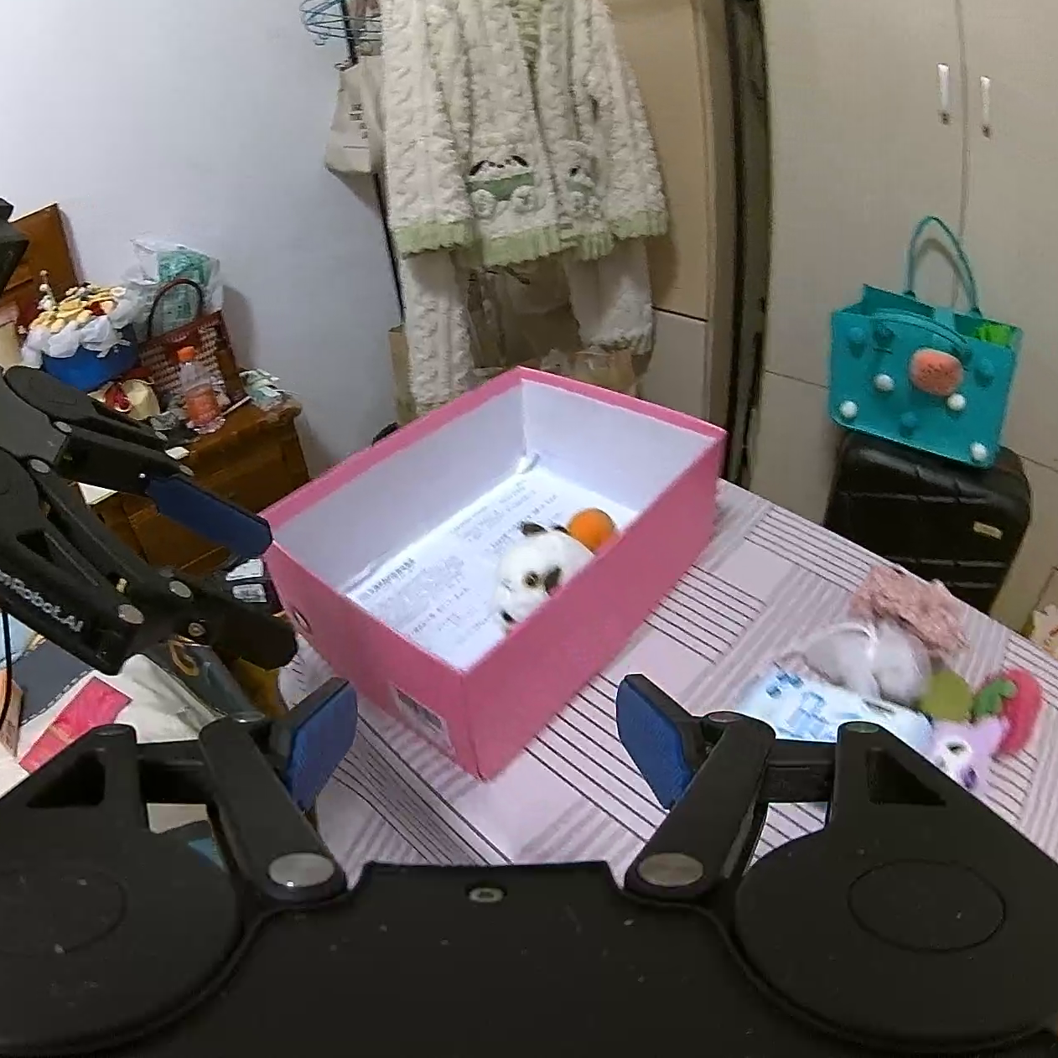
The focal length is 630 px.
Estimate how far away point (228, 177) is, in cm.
117.9
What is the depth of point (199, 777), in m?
0.08
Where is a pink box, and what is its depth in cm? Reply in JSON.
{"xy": [384, 556], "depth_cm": 51.3}
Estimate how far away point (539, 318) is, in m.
1.50
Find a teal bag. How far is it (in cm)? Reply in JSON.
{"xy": [920, 375], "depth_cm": 71.0}
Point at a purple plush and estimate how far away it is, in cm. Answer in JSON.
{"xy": [962, 745], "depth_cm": 27.8}
